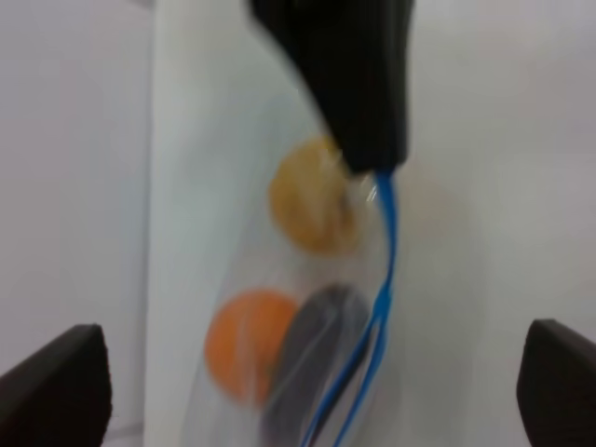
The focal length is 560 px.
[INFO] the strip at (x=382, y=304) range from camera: 0.379 metres
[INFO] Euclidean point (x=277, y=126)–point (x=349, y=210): 0.122 metres
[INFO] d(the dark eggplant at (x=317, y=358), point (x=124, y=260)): 0.298 metres
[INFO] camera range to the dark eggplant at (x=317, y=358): 0.380 metres
